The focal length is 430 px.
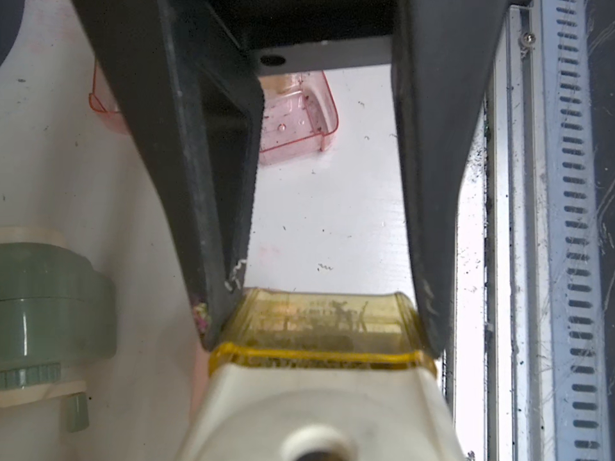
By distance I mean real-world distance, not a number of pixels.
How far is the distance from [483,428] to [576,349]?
0.282 ft

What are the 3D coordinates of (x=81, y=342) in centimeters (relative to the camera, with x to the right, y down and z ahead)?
(-11.9, 5.6, 22.7)

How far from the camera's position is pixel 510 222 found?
1.026 ft

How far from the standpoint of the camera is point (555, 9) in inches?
14.12

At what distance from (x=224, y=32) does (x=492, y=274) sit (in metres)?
0.26

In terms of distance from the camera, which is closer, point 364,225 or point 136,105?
point 136,105

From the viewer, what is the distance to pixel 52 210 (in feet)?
0.97

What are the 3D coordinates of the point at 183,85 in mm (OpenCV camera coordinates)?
(-25, -27, 89)

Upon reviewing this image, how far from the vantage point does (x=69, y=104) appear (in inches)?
12.32

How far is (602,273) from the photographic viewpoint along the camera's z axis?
0.31m

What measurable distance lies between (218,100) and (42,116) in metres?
0.26

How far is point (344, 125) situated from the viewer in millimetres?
325

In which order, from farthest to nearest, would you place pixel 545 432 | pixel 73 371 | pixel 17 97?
pixel 17 97 → pixel 545 432 → pixel 73 371

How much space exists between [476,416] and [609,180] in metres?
0.20

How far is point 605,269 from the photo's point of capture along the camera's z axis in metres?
0.31

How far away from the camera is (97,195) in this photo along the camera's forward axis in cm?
29.9

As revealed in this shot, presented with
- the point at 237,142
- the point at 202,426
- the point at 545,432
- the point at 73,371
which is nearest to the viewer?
the point at 202,426

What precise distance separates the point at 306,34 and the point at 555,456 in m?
0.30

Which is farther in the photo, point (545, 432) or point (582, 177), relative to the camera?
point (582, 177)

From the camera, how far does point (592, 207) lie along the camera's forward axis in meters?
0.32

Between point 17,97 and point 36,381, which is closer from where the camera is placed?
point 36,381

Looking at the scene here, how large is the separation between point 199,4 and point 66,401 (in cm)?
23.5

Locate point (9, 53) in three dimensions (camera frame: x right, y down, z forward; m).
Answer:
(-0.214, -0.119, 0.319)
